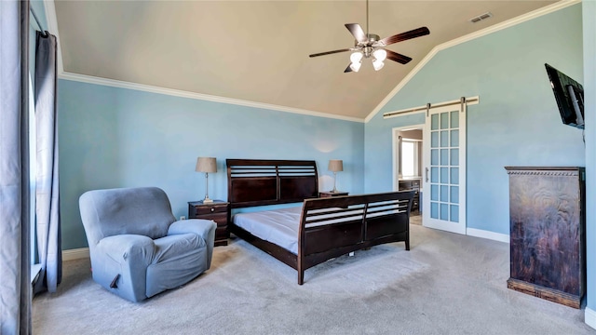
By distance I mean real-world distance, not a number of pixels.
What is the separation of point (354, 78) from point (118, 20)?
386cm

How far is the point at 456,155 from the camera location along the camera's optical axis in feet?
16.9

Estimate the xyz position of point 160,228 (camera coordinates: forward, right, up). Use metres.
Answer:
(3.25, -1.60, -0.71)

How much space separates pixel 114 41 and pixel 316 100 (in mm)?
3528

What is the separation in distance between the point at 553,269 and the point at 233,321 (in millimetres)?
2959

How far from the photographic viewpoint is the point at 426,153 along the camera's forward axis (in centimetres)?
560

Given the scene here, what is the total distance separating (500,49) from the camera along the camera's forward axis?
4559mm

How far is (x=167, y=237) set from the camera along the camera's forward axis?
9.93ft

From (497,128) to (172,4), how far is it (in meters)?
5.11

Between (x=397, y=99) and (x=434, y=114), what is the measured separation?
3.10ft

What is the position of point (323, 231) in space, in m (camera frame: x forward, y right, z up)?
(3.11, 0.29, -0.71)

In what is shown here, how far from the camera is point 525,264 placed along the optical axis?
2.78m

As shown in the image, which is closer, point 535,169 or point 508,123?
point 535,169

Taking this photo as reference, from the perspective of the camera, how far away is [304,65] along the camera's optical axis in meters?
4.75

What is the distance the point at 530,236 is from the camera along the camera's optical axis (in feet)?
9.00

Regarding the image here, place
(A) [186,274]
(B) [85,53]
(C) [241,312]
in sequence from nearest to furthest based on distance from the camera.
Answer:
(C) [241,312]
(A) [186,274]
(B) [85,53]

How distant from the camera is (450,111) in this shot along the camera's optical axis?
521cm

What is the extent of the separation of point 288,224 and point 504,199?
11.8 feet

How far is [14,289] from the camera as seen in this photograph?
4.53 ft

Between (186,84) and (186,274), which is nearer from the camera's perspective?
(186,274)

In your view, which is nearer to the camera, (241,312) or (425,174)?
(241,312)

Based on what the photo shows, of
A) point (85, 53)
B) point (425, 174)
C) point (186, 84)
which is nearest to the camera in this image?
point (85, 53)

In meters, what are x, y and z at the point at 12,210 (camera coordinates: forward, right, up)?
(1.39, -1.43, -0.22)
